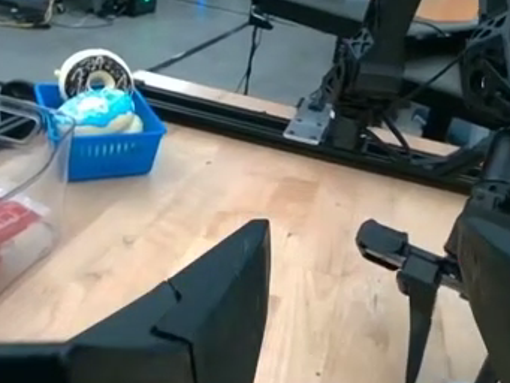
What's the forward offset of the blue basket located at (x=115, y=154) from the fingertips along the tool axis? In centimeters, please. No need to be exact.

37 cm

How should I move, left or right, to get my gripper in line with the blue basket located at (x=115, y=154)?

left

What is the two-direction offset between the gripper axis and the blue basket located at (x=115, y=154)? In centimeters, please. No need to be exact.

22 cm left and 12 cm down

